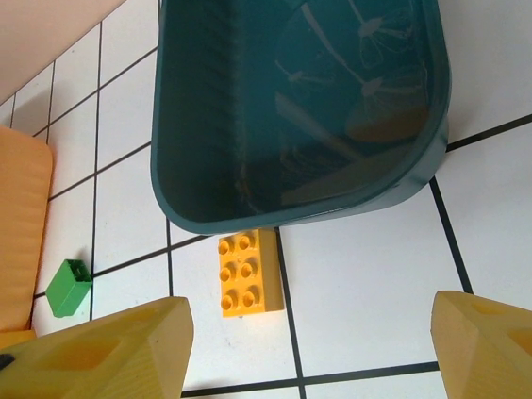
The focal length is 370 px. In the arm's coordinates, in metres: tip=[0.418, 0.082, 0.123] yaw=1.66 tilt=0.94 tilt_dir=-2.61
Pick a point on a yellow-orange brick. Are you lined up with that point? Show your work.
Yellow-orange brick: at (250, 272)
Spot straight below the gripper: (424, 311)
Gap right in the image: about -0.089 m
Gap up in the image: about 0.023 m
Image right, in the arm's axes = (cos(yaw), sin(yaw)) = (cos(1.66), sin(1.66)) = (-0.089, 0.996)
Image up, in the arm's axes = (-sin(yaw), cos(yaw)) = (-0.996, -0.089)
Move = gap right * image right + gap up * image up = -0.089 * (-0.089, 0.996) + 0.023 * (-0.996, -0.089) = (-0.015, -0.091) m
Goal = tip + move = (0.418, 0.082) + (-0.015, -0.091) = (0.403, -0.009) m
Distance to move = sqrt((-0.015)^2 + (-0.091)^2) = 0.092 m
Lined up (within 0.02 m)? 0.092 >= 0.02, so no
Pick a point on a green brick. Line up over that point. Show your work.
Green brick: at (69, 287)
Spot straight below the gripper: (424, 311)
Gap right in the image: about -0.292 m
Gap up in the image: about 0.024 m
Image right, in the arm's axes = (cos(yaw), sin(yaw)) = (cos(1.66), sin(1.66)) = (-0.089, 0.996)
Image up, in the arm's axes = (-sin(yaw), cos(yaw)) = (-0.996, -0.089)
Move = gap right * image right + gap up * image up = -0.292 * (-0.089, 0.996) + 0.024 * (-0.996, -0.089) = (0.002, -0.293) m
Goal = tip + move = (0.418, 0.082) + (0.002, -0.293) = (0.420, -0.211) m
Distance to move = sqrt(0.002^2 + (-0.293)^2) = 0.293 m
Lined up already (within 0.02 m)? 0.293 >= 0.02, so no
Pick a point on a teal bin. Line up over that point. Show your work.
Teal bin: at (302, 88)
Spot straight below the gripper: (424, 311)
Gap right in the image: about -0.060 m
Gap up in the image: about 0.143 m
Image right, in the arm's axes = (cos(yaw), sin(yaw)) = (cos(1.66), sin(1.66)) = (-0.089, 0.996)
Image up, in the arm's axes = (-sin(yaw), cos(yaw)) = (-0.996, -0.089)
Move = gap right * image right + gap up * image up = -0.060 * (-0.089, 0.996) + 0.143 * (-0.996, -0.089) = (-0.137, -0.072) m
Goal = tip + move = (0.418, 0.082) + (-0.137, -0.072) = (0.281, 0.010) m
Distance to move = sqrt((-0.137)^2 + (-0.072)^2) = 0.155 m
Lined up already (within 0.02 m)? 0.155 >= 0.02, so no
